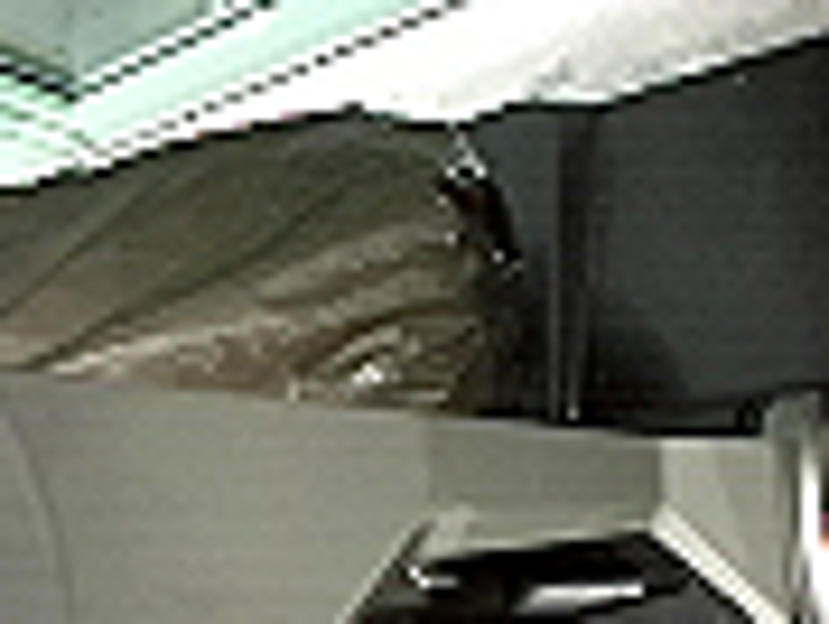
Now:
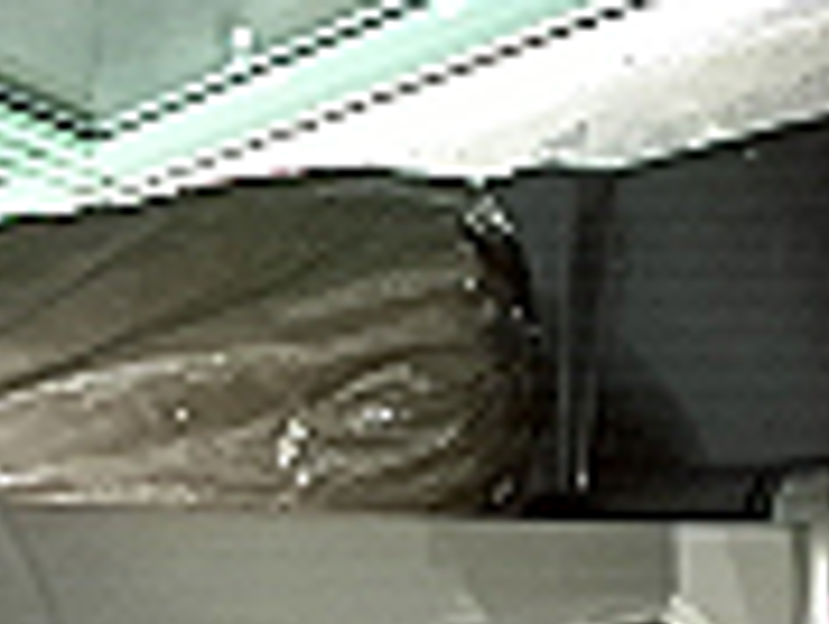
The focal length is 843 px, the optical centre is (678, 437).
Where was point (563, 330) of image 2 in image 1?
[551, 271]
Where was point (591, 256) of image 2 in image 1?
[578, 190]
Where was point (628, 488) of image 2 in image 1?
[619, 421]
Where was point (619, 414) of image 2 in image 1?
[609, 356]
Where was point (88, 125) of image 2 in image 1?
[73, 87]
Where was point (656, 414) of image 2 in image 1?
[647, 345]
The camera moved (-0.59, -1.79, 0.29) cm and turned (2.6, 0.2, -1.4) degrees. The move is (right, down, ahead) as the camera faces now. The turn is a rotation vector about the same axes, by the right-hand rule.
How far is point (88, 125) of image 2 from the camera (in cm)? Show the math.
Same point in image 1: (73, 87)
Lens distortion: small
With the camera's turn undone = (73, 87) rotated by (-2.6, -0.2, 1.4) degrees = (88, 116)
Disparity in y = 116 - 125 = -9 px, too small to triangulate
Estimated depth ≈ 102.7 cm
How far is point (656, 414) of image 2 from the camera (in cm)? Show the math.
Same point in image 1: (647, 345)
Lens distortion: small
With the camera's turn undone = (647, 345) rotated by (-2.6, -0.2, 1.4) degrees = (646, 383)
Disparity in y = 383 - 414 = -31 px
Pixels from centre = 383 - 437 = -54 px
Depth = (focal length · move down - pixels from centre · move ahead) / disparity = (843 · (-1.79) - (-54) · 0.29) / (-31) = (-1508.97 - (-15.66)) / (-31) = -1493.31 / (-31) = 48.2 cm
